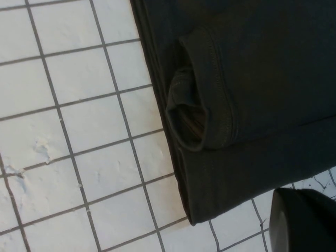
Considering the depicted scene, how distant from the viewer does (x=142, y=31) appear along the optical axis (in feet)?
0.89

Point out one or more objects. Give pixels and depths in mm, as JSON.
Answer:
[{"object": "cuff", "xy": [198, 104], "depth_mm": 245}]

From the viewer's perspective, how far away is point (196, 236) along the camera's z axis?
277 mm

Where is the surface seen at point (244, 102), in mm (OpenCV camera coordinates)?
(58, -18, 238)

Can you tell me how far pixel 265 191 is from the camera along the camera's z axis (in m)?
0.27

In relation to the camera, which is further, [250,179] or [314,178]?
[314,178]

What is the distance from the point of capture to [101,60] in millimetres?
260

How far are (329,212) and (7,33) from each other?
0.24 metres

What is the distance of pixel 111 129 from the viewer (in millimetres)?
259

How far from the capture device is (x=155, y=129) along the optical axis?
27.0 cm

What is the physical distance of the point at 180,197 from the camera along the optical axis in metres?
0.27

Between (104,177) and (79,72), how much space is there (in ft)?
0.28

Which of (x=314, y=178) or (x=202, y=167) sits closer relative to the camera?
(x=202, y=167)

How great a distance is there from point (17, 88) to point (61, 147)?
0.177 ft

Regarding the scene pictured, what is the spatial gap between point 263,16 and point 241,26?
0.02m

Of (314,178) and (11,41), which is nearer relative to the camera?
(11,41)

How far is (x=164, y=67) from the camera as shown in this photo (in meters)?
0.27

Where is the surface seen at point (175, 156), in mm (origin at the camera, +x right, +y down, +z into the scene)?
(7, 27, 273)
